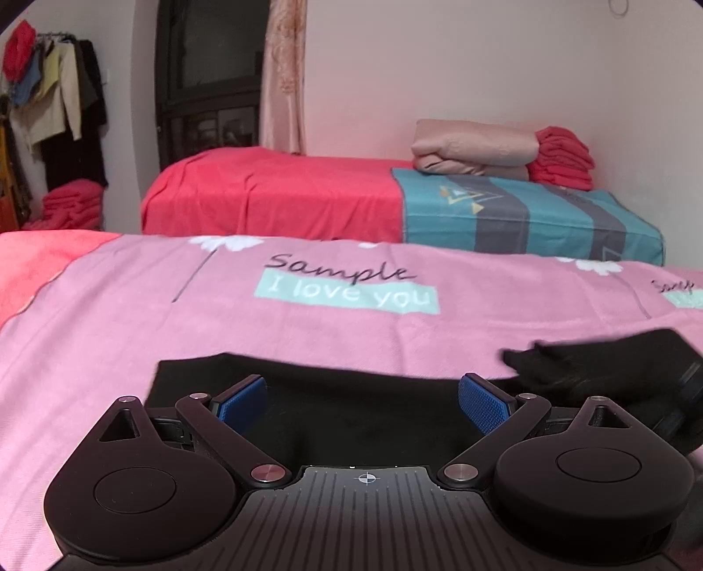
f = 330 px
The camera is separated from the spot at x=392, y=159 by 136.9 cm.
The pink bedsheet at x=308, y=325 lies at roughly 31.1 cm from the camera.
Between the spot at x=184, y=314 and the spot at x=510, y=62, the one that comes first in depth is the spot at x=184, y=314.
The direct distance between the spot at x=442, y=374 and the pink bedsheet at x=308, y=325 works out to 13.3 cm.
